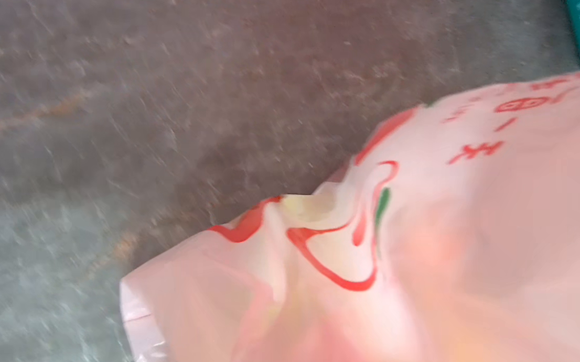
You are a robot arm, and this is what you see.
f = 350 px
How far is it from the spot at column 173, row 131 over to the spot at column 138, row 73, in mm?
They're about 47 millimetres apart.

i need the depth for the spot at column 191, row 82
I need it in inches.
That's 11.0 inches.

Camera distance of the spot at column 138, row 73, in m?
The depth is 0.273 metres.

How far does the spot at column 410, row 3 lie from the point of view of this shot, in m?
Looks like 0.340 metres.

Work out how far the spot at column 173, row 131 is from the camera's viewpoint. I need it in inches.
The spot at column 173, row 131 sits about 10.6 inches away.

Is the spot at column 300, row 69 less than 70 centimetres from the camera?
yes

